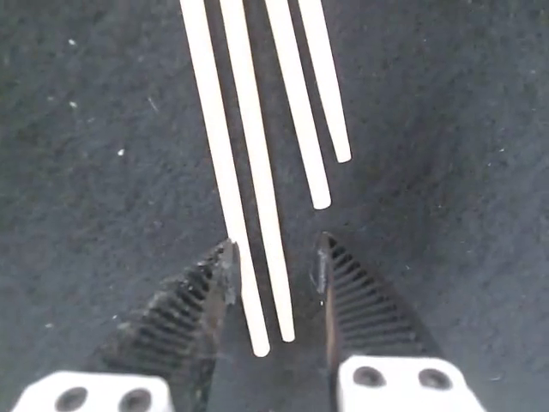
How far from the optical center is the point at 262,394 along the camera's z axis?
0.477 feet

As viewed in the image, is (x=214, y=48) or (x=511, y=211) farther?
(x=511, y=211)

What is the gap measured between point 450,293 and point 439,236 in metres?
0.03

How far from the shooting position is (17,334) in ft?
0.38

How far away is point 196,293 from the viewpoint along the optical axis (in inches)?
4.04

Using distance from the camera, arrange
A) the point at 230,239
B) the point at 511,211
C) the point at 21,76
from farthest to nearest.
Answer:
the point at 511,211 → the point at 230,239 → the point at 21,76

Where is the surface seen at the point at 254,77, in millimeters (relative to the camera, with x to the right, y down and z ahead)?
(-5, -37, 116)

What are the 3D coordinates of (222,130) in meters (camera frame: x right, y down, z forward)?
(-0.014, -0.021, 0.118)

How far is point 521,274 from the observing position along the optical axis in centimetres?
16.3

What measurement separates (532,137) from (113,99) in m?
0.15

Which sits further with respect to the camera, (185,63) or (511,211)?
(511,211)

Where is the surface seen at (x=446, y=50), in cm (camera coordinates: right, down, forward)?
(5.8, -4.9, 12.9)

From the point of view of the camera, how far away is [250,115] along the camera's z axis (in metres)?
0.12

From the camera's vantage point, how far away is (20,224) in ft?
0.36

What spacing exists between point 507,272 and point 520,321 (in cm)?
2.8

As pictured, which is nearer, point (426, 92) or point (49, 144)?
point (49, 144)

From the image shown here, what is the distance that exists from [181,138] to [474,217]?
4.43 inches

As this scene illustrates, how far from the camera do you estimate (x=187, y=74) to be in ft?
0.36

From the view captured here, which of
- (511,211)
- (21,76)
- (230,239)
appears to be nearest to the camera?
(21,76)

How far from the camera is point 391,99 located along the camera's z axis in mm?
129

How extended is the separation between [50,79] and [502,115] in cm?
14.6

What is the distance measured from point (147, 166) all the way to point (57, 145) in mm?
24

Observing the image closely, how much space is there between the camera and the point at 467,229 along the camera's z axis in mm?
150
